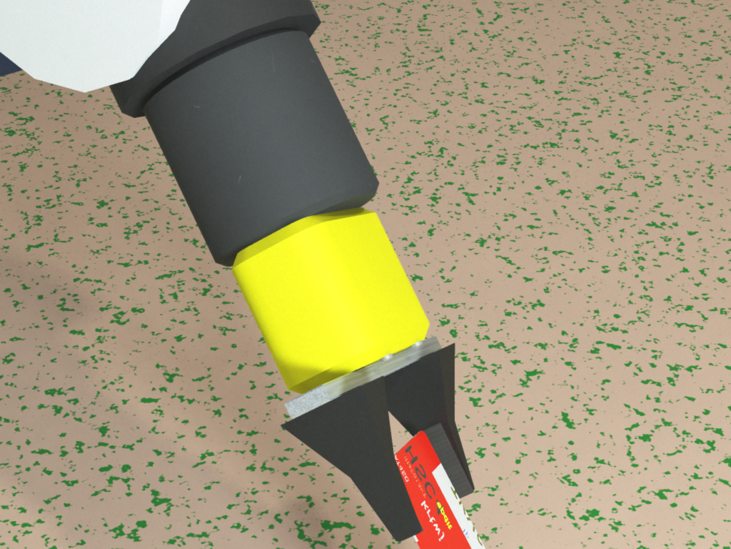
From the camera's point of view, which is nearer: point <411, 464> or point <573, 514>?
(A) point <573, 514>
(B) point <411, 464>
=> (B)
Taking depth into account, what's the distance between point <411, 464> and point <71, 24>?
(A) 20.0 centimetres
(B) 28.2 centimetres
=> (A)
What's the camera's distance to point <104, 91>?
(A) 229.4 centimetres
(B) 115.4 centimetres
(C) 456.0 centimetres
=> (B)
